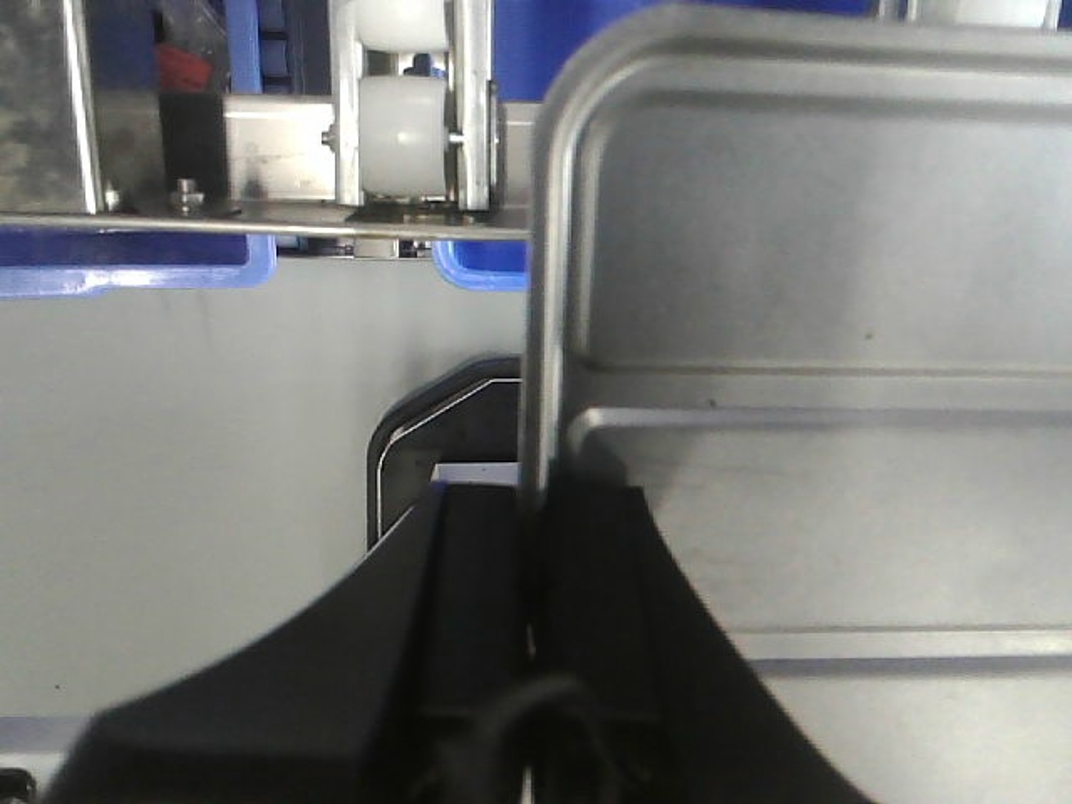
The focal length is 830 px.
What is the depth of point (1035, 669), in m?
0.16
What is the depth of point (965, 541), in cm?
14.6
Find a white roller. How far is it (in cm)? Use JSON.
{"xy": [399, 108], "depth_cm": 22.2}
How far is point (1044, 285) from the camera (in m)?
0.13
